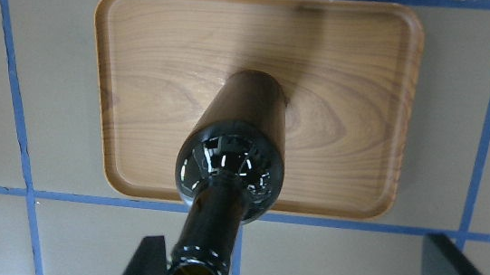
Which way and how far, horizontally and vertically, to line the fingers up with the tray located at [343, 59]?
Right 0.067 meters, up 0.064 meters
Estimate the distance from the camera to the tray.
0.405 meters
